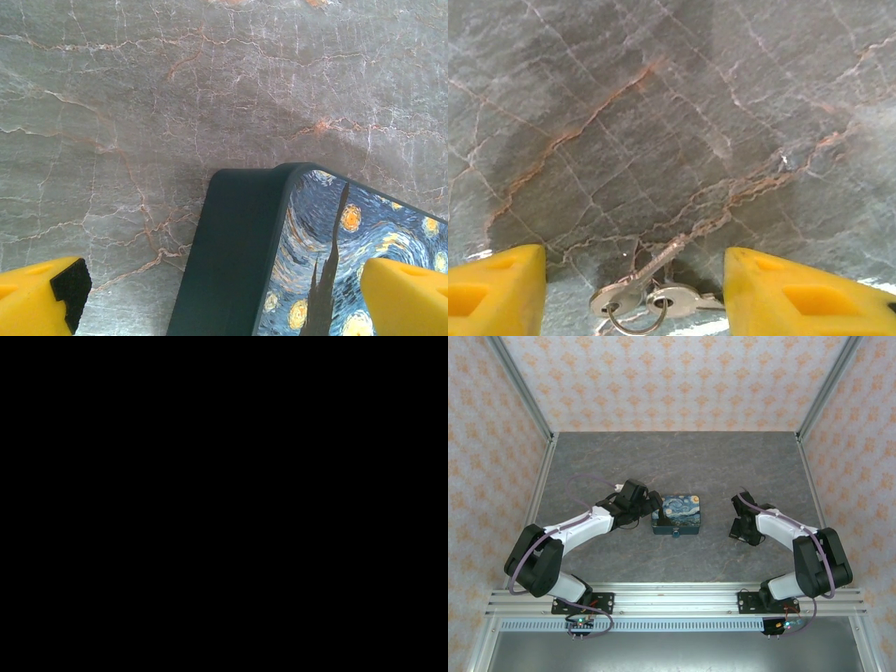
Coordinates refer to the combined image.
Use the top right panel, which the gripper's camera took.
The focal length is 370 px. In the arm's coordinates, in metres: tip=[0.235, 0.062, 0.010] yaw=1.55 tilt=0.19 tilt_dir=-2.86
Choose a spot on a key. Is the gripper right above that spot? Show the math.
Key: at (635, 277)
Going straight down, the gripper lands at: (636, 262)
Offset right in the picture ≈ -0.001 m
Offset up in the picture ≈ -0.004 m
Picture right, in the arm's axes = (cos(yaw), sin(yaw)) = (cos(1.55), sin(1.55)) = (0.021, 1.000)
Picture up, in the arm's axes = (-sin(yaw), cos(yaw)) = (-1.000, 0.021)
Move = offset right × picture right + offset up × picture up = -0.001 × (0.021, 1.000) + (-0.004) × (-1.000, 0.021) = (0.004, -0.001) m
Goal = tip + move = (0.235, 0.062) + (0.004, -0.001) = (0.239, 0.061) m
Distance to move = √(0.004² + (-0.001)²) = 0.004 m
Lined up (within 0.02 m)? 0.004 < 0.02, so yes
